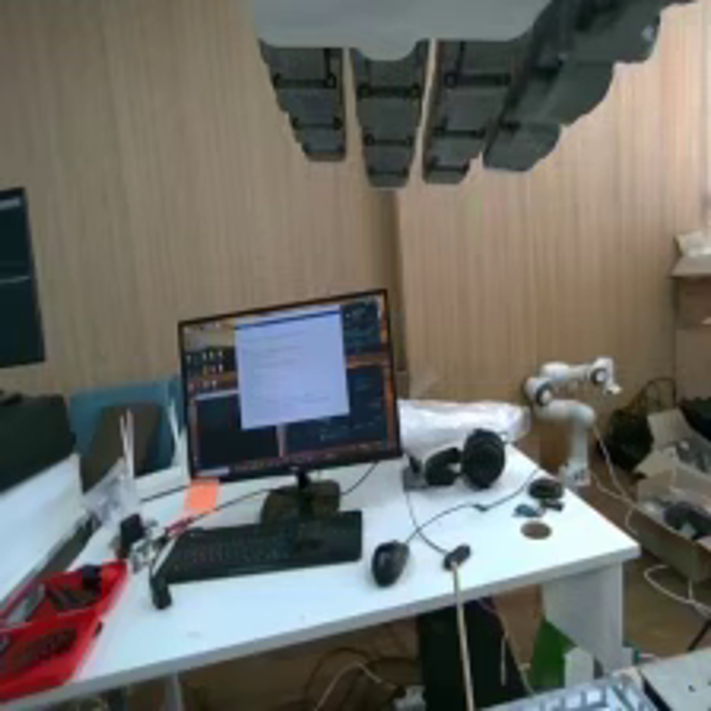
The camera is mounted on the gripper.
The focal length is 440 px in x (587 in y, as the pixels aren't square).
Operator: Before I go further, how long is the monitor at pixel (309, 385)?
Robot: 52.6 centimeters
Operator: The keyboard at pixel (198, 553) — depth?
Robot: 94.1 centimeters
